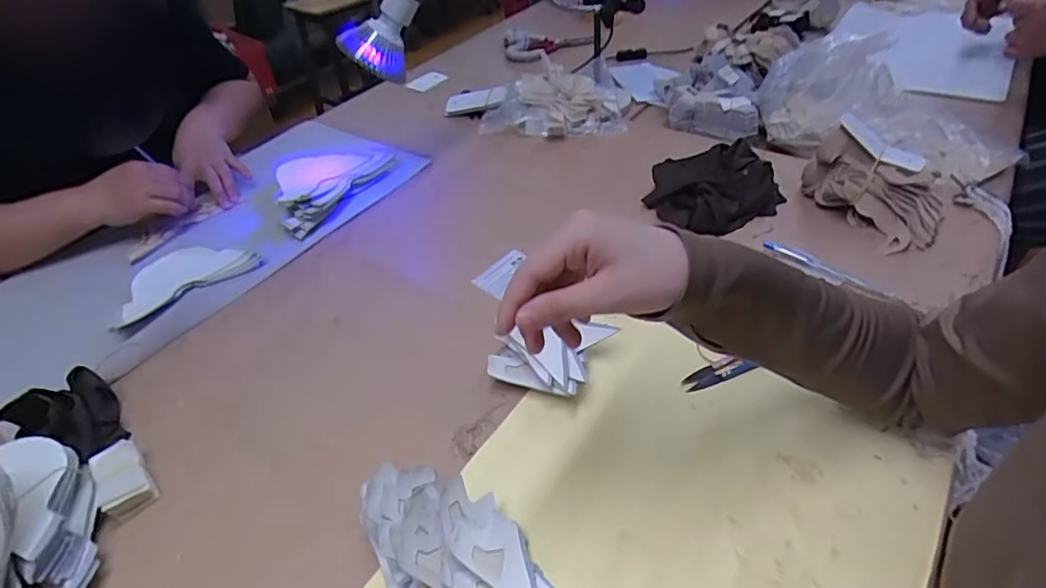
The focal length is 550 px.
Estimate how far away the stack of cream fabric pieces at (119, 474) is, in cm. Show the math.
Endpoints: (105, 449), (136, 513)
Actual span ≈ 5.9 cm
Span in the image = √((136 - 105)² + (513 - 449)²) = 71 px
Depth = focal length × actual span / span in the image = 550 × 5.9 / 71 = 45.7 cm
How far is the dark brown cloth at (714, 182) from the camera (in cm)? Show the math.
Endpoints: (647, 208), (766, 161)
Actual span ≈ 16.4 cm
Span in the image = √((766 - 647)² + (208 - 161)²) = 128 px
Depth = focal length × actual span / span in the image = 550 × 16.4 / 128 = 70.5 cm
